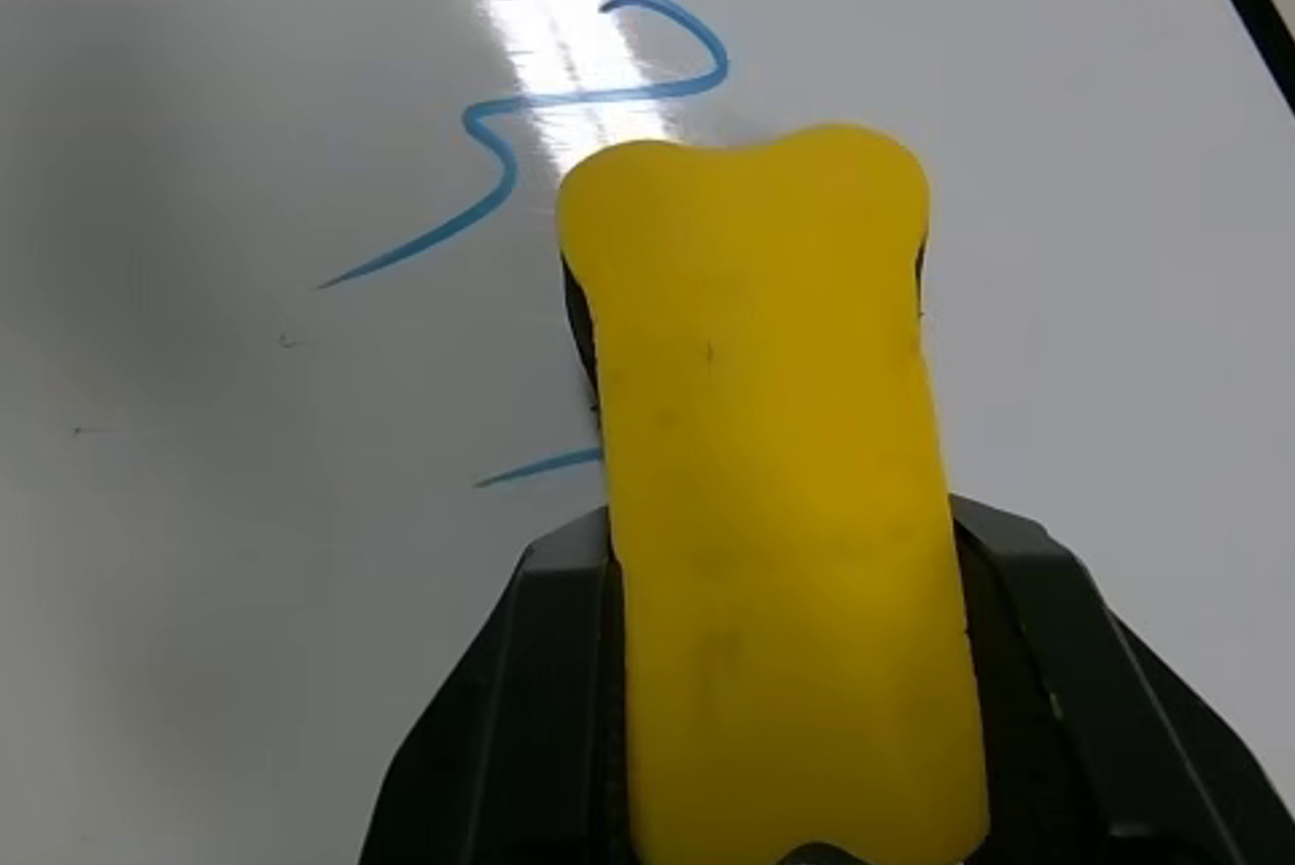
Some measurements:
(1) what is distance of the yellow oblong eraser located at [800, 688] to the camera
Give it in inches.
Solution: 3.0
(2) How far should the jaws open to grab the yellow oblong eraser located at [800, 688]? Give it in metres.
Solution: 0.026
